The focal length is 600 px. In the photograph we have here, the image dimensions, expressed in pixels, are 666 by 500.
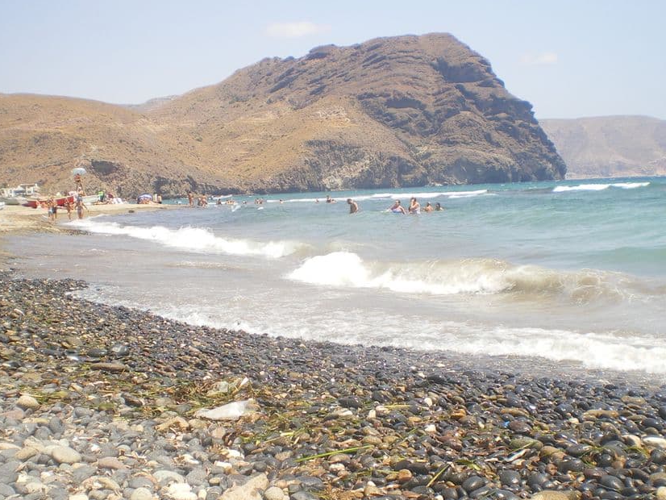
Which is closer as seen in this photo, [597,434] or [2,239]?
[597,434]

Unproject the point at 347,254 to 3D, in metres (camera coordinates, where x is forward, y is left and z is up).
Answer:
(16.57, -0.40, -0.14)

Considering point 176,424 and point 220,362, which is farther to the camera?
point 220,362

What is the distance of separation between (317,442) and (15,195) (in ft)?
200

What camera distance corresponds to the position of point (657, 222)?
2597 centimetres

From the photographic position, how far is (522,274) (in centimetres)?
1260

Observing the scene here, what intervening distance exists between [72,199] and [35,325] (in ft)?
138

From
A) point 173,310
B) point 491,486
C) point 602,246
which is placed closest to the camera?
point 491,486

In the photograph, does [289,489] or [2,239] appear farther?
[2,239]

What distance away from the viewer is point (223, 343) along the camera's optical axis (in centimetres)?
762

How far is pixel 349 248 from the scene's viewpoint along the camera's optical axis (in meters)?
20.4

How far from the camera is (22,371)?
5.86 metres

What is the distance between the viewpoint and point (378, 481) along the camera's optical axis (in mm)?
3891

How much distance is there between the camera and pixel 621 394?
560cm

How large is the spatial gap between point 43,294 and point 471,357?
8024mm

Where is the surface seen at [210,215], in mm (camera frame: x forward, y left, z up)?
(50572, 10209, 2781)

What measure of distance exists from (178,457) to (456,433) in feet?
6.89

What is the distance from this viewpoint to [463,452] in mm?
4266

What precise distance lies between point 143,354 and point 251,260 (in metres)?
12.9

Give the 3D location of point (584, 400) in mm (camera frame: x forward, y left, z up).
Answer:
(5376, -2298, -1377)

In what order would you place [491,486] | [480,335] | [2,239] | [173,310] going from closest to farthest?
[491,486] → [480,335] → [173,310] → [2,239]

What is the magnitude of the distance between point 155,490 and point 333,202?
2627 inches

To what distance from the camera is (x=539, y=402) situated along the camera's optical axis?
5318 millimetres
